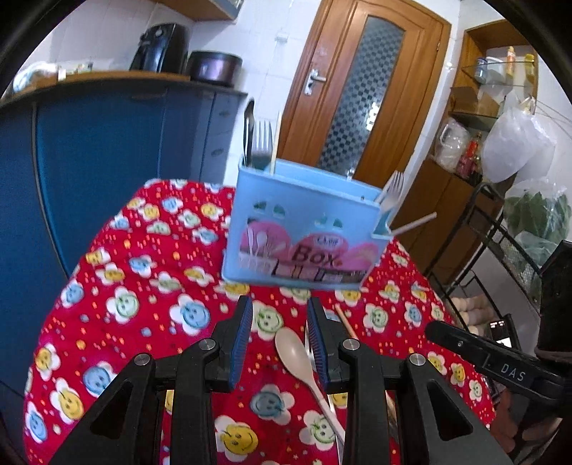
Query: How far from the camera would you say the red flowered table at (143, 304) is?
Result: approximately 7.2 in
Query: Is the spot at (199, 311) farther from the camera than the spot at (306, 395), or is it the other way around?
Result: the spot at (199, 311)
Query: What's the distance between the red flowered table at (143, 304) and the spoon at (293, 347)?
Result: approximately 6.1 in
